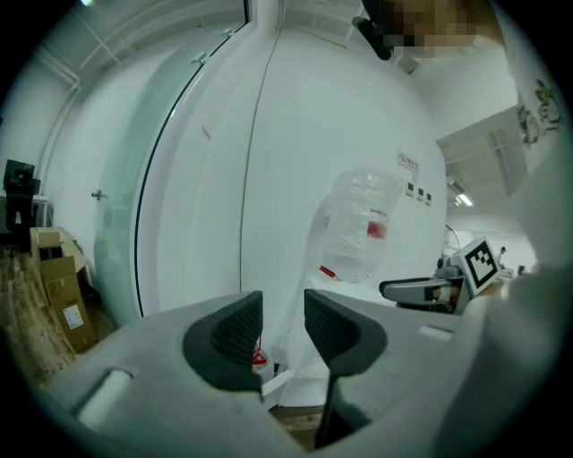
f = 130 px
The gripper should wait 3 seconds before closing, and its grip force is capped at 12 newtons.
Could you tell me how far apart the spot at x=363, y=228 and the spot at pixel x=222, y=267 really are? (in centimetres) 64.0
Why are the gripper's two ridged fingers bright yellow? They aren't yellow; they're black.
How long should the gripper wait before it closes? 3 seconds
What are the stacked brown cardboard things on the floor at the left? Boxes
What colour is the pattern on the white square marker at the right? Black
Depth estimate for the spot at pixel x=166, y=280, please. (in centimetres) 45.3
